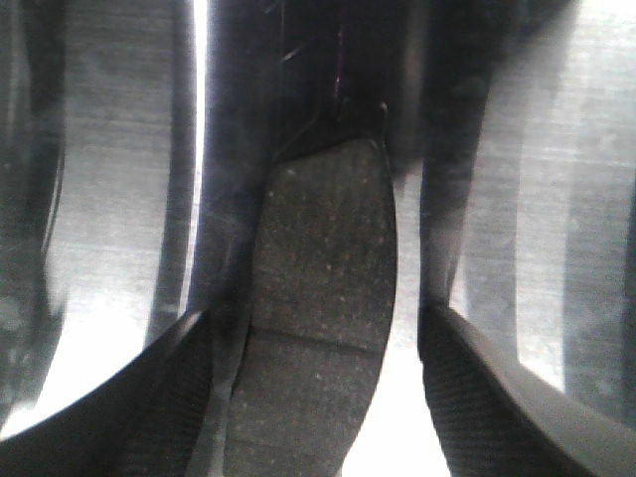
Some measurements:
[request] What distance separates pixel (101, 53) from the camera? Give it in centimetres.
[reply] 11.8 cm, roughly.
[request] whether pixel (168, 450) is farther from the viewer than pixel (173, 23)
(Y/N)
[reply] N
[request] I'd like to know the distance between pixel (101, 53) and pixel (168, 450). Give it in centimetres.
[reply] 9.0 cm or so.
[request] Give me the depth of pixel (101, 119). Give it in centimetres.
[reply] Roughly 12.2 cm.
